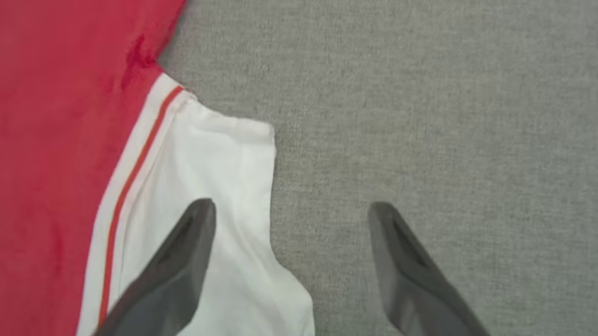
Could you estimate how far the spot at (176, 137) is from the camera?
18.2 cm

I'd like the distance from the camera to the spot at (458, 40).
19.6 cm

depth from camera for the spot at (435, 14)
19.9 cm

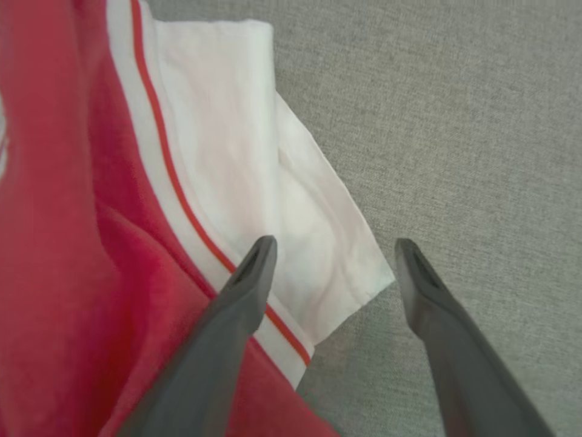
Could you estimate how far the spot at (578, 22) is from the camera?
13.9 cm

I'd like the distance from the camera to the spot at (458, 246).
12.7 cm

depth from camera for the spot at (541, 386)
12.4 cm

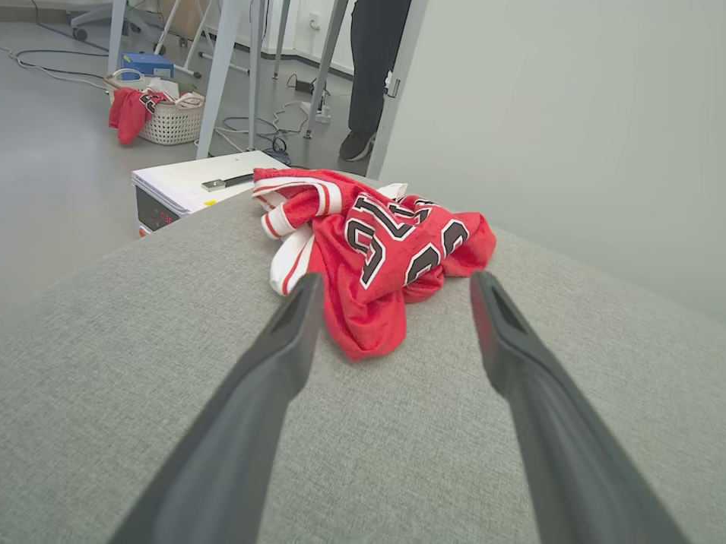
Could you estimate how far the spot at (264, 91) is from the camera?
214.0 cm

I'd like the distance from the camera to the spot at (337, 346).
26.1 cm

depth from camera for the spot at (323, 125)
190.1 cm

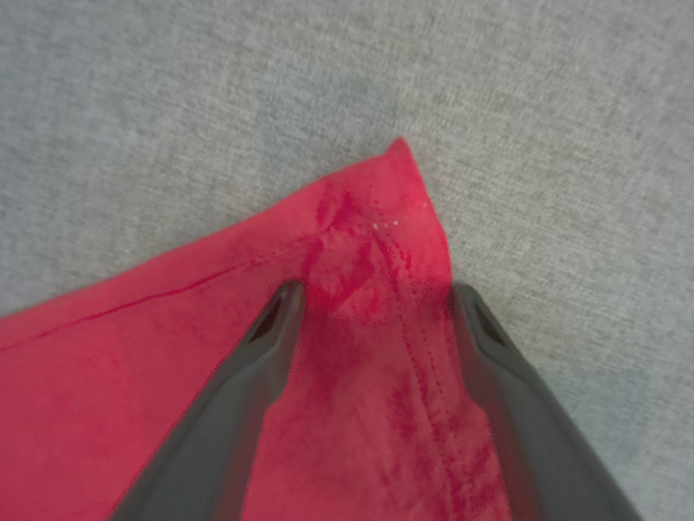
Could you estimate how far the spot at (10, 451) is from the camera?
10.9 cm

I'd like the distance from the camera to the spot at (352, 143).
8.7 cm

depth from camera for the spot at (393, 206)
8.7 cm

